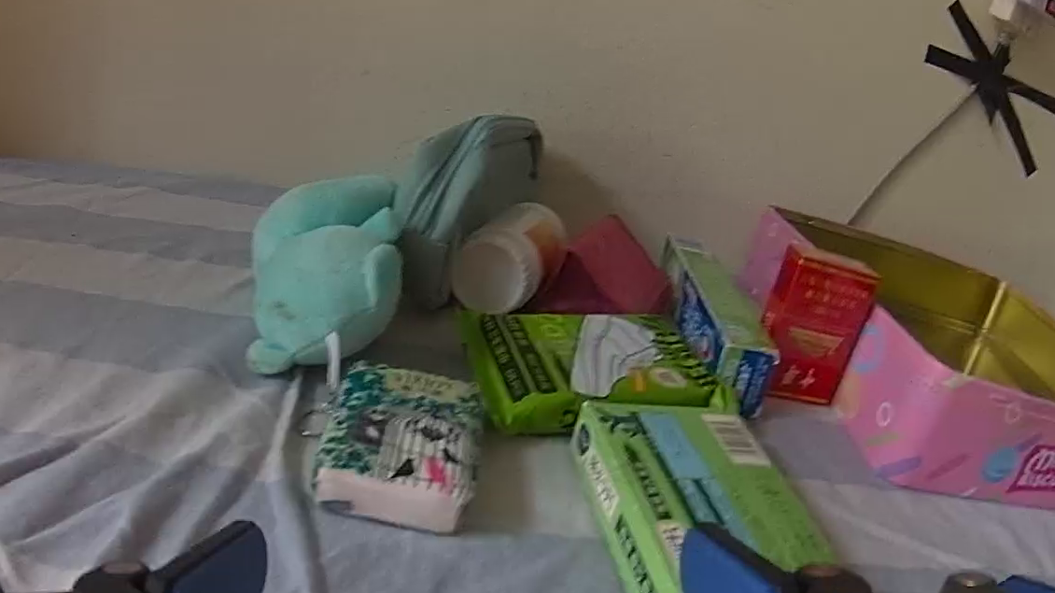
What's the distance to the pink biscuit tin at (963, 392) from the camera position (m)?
0.276 m.
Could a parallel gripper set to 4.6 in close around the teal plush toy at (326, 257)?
Yes.
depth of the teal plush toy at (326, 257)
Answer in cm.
29.0 cm.
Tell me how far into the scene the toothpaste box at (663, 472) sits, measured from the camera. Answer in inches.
10.0 in.
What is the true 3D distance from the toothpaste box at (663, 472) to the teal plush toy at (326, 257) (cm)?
16.3 cm.
